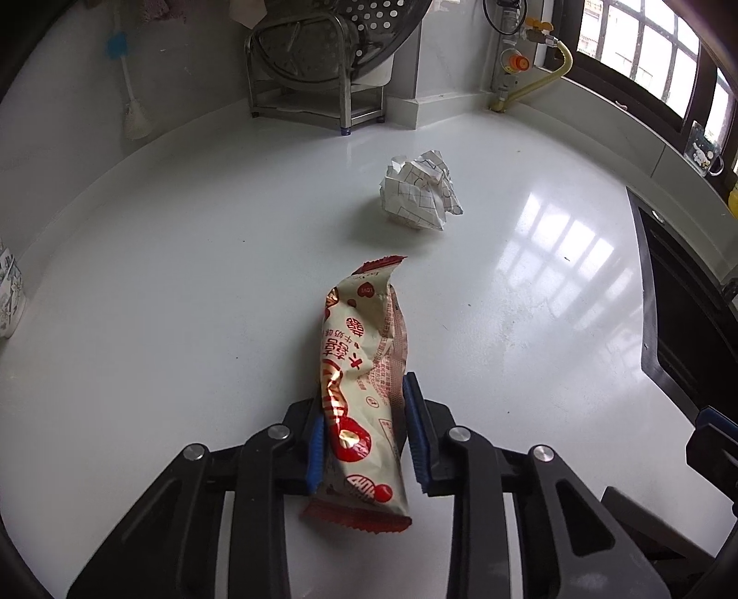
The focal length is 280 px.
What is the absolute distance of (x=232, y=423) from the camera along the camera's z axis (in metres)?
0.116

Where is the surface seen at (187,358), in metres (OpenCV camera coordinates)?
(-0.102, 0.028, 0.133)

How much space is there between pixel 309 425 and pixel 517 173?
1.071ft

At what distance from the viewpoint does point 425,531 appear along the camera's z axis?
9.1 cm

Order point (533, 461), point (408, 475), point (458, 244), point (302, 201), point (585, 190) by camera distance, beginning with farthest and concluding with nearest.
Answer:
point (585, 190)
point (302, 201)
point (458, 244)
point (408, 475)
point (533, 461)

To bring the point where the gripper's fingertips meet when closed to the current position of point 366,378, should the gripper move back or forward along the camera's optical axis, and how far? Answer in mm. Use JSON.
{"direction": "back", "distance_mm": 24}

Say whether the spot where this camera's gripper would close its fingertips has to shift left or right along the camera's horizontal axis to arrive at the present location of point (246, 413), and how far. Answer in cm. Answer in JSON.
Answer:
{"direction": "left", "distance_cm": 5.8}

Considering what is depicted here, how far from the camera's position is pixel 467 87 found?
1.199 feet

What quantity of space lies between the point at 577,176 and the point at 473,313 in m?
0.346

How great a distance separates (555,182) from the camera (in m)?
0.268

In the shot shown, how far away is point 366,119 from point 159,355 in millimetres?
344

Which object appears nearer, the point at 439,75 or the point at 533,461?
the point at 533,461

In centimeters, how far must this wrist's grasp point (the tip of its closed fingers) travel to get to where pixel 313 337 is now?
3.7

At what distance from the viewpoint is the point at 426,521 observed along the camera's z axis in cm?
9.4

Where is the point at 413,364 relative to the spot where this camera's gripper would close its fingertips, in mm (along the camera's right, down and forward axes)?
(23, -7, 7)

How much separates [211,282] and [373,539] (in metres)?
0.172

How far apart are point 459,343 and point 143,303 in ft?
0.685

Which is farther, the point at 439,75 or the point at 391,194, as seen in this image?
the point at 439,75

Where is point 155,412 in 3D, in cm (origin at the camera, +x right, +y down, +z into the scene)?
(-11.6, 5.6, 11.3)

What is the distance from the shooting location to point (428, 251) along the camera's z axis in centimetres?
18.3

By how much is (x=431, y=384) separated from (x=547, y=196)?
25.5cm

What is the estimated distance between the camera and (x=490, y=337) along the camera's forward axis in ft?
0.482

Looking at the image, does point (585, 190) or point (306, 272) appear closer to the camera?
point (306, 272)

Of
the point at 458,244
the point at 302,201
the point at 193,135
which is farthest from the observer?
the point at 193,135

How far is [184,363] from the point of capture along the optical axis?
0.131m

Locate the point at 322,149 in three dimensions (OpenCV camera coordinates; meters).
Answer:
(-0.051, -0.174, 0.272)

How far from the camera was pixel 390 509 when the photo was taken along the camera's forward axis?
0.074 m
